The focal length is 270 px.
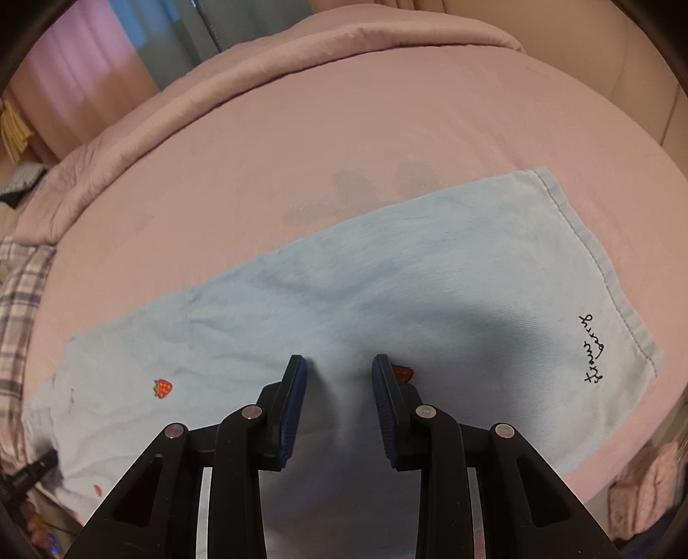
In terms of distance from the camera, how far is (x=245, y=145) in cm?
27.5

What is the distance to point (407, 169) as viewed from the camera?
181mm

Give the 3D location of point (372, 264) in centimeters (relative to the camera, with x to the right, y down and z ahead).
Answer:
(1.6, -1.7, 14.4)

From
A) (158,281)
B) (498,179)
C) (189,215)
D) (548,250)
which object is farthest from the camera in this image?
(189,215)

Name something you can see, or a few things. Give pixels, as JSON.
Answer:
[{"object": "rolled pink duvet", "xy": [257, 64]}]

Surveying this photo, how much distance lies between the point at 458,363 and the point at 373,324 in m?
0.046

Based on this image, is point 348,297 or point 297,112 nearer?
point 348,297

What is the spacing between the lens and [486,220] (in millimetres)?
142

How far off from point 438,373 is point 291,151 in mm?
235

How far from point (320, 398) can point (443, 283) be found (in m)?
0.085

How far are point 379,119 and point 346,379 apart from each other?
24.8 centimetres

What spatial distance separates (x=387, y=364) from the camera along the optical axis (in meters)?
0.107

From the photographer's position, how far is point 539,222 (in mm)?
133

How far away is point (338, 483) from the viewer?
10.4 cm

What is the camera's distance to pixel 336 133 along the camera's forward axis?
23.0 cm

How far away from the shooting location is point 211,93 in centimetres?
39.6

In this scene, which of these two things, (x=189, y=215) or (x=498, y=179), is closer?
(x=498, y=179)

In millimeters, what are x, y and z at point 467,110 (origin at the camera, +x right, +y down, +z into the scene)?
(135, -200, 211)
